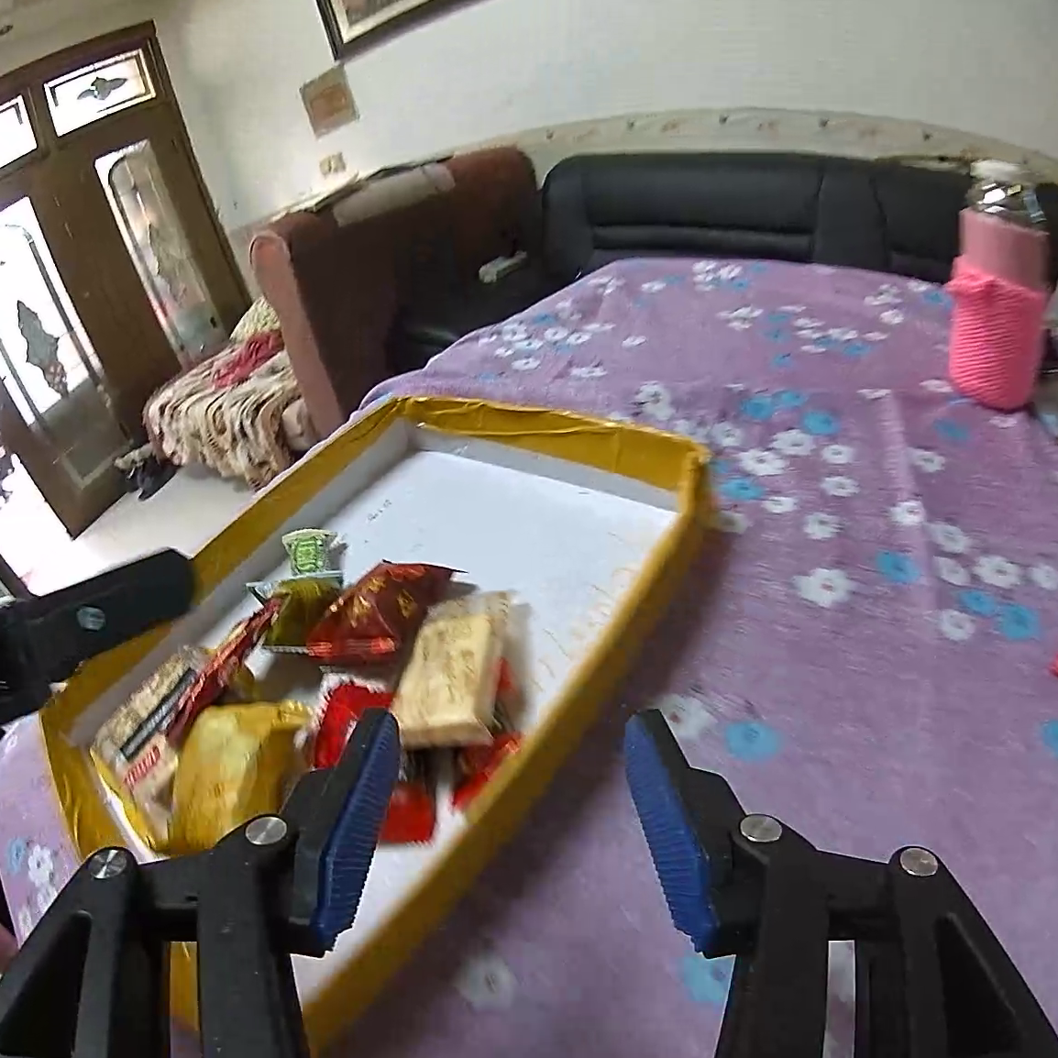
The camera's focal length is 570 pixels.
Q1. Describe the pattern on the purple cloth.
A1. White and blue flowers

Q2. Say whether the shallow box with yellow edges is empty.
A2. No, there are several wrapped packets in it.

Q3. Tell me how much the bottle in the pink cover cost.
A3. I can't tell its price from the photo.

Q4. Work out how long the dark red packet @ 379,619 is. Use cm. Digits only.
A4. 5.7

